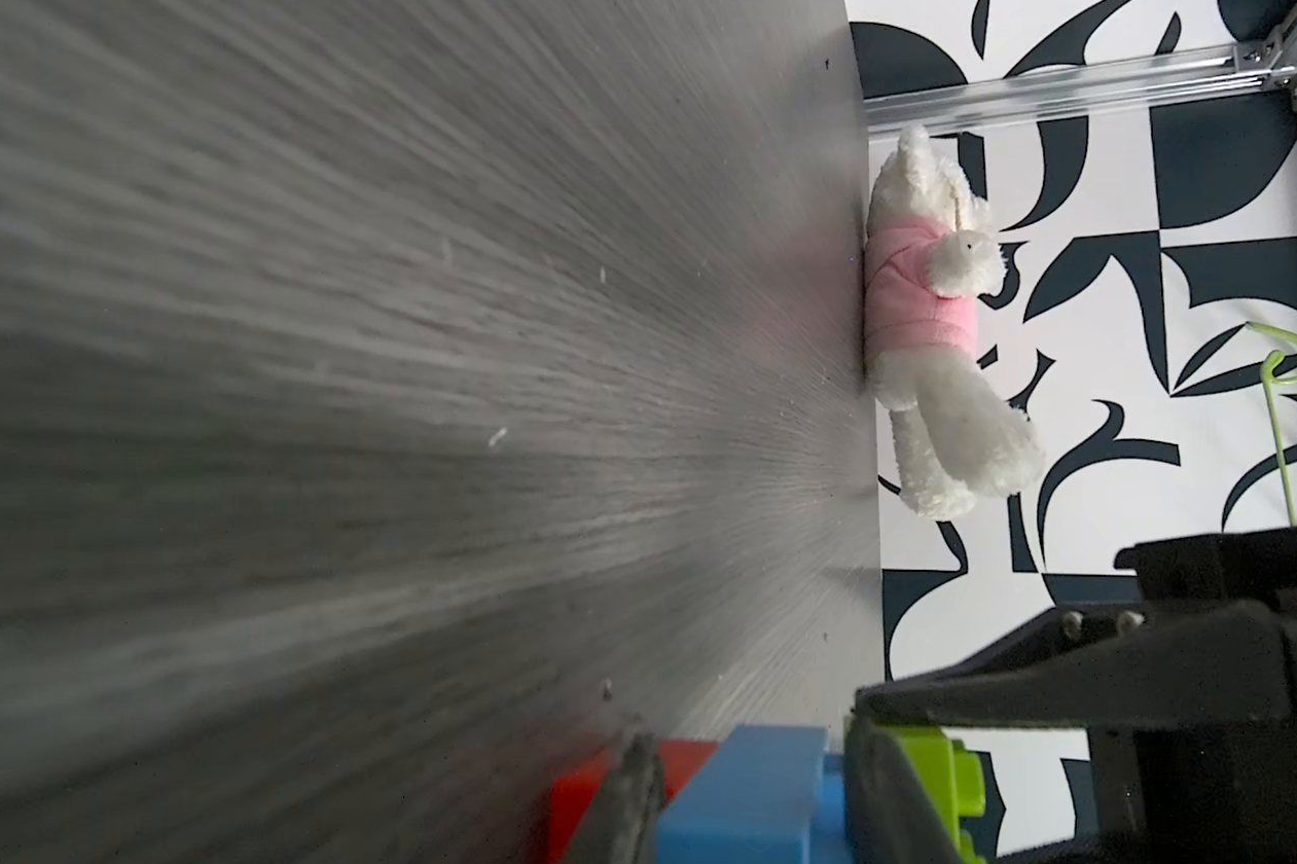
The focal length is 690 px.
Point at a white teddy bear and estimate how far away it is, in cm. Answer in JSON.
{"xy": [965, 441], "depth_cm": 48.5}
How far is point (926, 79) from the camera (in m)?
0.719
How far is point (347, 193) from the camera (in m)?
0.071
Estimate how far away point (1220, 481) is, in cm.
65.1
